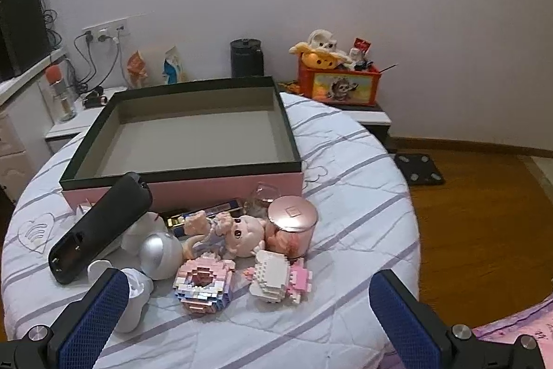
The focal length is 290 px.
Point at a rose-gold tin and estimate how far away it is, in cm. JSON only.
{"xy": [293, 215], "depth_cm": 24.8}
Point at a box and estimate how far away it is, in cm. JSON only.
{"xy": [202, 143], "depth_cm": 41.2}
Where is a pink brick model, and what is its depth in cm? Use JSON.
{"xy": [202, 286], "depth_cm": 23.7}
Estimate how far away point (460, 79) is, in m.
1.210
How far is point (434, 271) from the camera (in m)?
0.973
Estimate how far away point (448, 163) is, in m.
1.451
